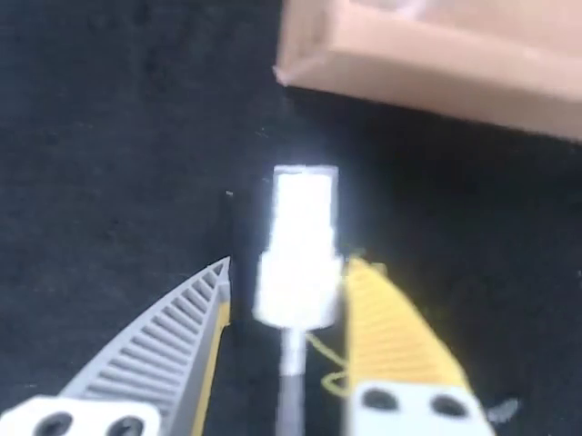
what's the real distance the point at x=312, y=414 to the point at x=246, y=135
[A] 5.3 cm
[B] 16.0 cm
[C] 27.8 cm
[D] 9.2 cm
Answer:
D
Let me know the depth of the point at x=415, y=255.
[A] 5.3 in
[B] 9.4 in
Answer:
A
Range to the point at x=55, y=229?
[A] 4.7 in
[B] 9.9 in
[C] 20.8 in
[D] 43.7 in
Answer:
A
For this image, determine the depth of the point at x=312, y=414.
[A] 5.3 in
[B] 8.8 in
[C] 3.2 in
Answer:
A
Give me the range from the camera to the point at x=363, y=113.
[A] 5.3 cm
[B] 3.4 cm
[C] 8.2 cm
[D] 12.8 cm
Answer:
D
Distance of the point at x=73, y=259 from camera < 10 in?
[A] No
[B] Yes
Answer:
B
